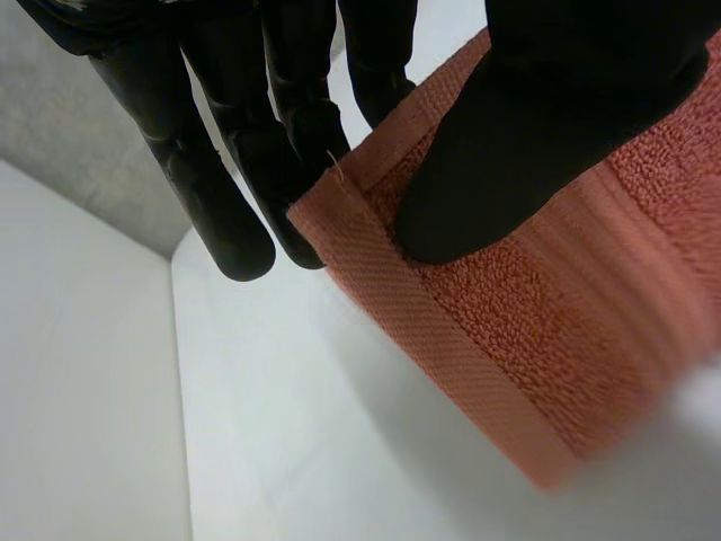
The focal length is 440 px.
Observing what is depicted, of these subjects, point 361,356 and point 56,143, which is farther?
point 56,143

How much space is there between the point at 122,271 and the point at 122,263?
2.0cm

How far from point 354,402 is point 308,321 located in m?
0.095

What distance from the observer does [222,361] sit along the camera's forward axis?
0.410 meters

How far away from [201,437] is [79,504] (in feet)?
0.328

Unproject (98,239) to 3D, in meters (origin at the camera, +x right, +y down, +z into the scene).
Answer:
(-0.351, -0.046, 0.587)

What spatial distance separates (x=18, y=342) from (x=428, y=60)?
446mm

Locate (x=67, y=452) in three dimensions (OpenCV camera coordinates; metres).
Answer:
(-0.201, 0.121, 0.298)

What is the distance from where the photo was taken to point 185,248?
0.671m

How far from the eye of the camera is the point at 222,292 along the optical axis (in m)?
0.487

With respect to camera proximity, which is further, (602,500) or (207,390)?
(207,390)

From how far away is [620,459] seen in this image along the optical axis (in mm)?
167

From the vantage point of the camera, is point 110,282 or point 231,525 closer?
point 231,525

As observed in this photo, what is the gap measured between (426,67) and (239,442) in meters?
0.384

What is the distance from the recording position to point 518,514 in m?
0.182

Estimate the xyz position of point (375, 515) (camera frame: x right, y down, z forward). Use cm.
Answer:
(0.7, 12.3, 22.4)

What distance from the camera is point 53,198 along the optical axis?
1.923ft

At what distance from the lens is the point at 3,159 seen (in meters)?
0.579

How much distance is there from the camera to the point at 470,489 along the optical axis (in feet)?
0.657

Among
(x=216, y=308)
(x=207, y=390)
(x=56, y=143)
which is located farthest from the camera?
(x=56, y=143)

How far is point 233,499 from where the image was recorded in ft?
0.980

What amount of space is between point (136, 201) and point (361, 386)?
546 mm

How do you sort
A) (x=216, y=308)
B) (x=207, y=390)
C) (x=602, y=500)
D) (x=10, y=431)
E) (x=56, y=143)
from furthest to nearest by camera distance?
(x=56, y=143) > (x=216, y=308) > (x=207, y=390) > (x=10, y=431) > (x=602, y=500)
